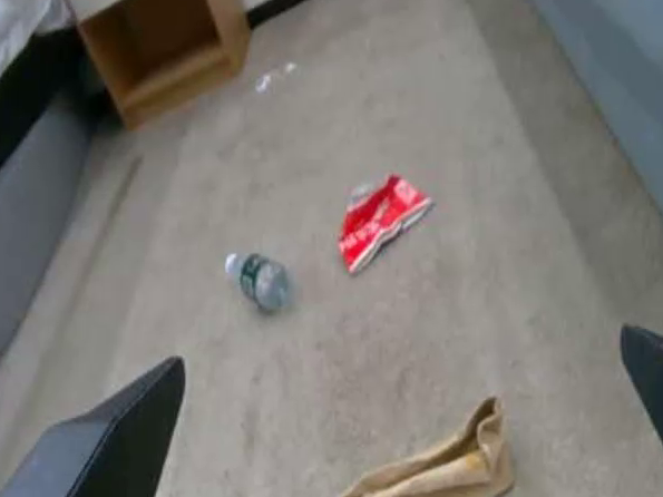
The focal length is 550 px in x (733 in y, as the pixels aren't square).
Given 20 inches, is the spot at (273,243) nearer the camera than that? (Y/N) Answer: N
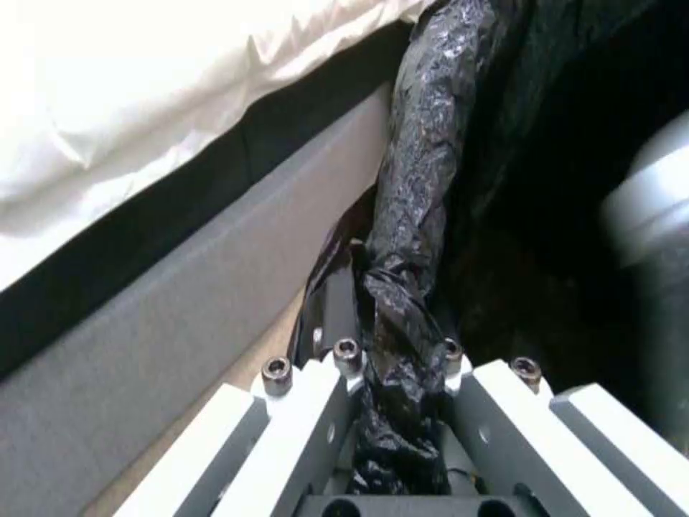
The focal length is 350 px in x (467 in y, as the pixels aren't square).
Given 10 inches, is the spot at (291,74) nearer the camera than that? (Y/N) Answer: N
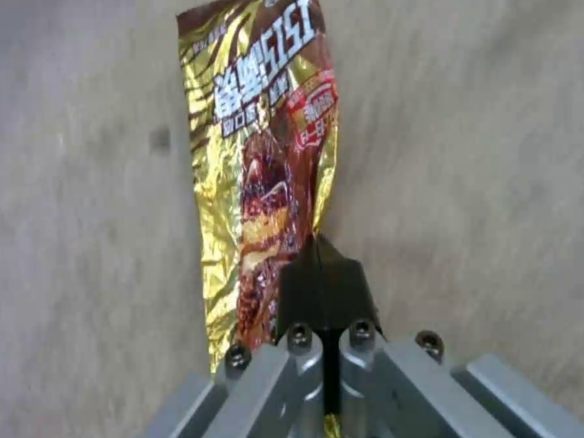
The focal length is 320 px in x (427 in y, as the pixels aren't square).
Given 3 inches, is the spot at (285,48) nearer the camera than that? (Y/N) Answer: N
